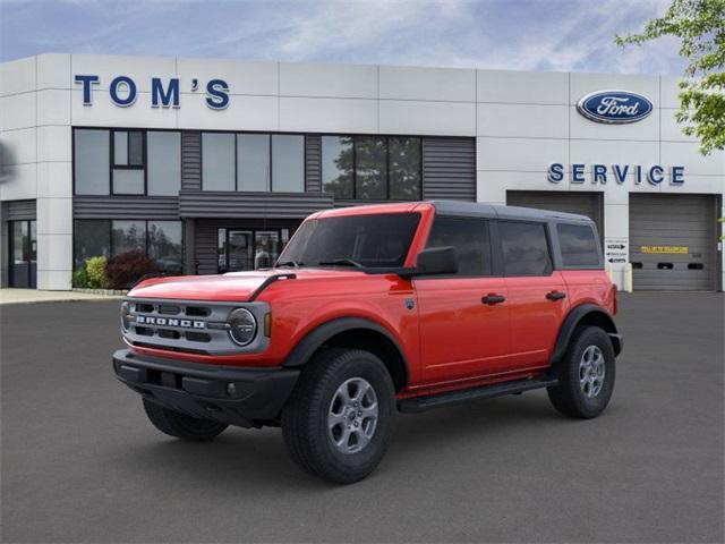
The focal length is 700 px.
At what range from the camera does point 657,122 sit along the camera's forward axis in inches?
1139

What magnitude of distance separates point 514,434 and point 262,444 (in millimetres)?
2079

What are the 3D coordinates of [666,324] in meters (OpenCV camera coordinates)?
(6.63, 1.15, 15.27)

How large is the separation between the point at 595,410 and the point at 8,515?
4.78 m

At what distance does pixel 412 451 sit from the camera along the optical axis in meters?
5.31

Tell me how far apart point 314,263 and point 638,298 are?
21.4 meters

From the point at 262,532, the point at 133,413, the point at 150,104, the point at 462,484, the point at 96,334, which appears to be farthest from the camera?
the point at 150,104

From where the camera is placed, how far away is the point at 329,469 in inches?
171

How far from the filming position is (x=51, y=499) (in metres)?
4.27

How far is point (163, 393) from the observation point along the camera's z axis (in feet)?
15.0

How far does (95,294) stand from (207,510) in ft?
71.9

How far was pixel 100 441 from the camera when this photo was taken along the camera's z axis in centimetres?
564

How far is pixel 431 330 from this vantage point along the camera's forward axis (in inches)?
199

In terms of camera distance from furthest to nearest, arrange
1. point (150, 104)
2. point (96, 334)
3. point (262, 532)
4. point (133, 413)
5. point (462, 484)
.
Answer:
1. point (150, 104)
2. point (96, 334)
3. point (133, 413)
4. point (462, 484)
5. point (262, 532)

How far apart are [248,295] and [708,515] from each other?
293 cm

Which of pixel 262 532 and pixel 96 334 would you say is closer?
pixel 262 532

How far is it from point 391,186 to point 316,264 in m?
22.2

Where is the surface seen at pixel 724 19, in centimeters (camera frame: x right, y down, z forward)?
(734, -511, 1421)

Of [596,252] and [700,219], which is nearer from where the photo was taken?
[596,252]

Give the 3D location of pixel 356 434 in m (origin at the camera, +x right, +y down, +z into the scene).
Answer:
(-0.04, 1.07, 4.61)

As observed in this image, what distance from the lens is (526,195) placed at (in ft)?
93.8

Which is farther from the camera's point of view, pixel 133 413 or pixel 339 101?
pixel 339 101

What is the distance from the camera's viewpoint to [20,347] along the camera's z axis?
1127 centimetres
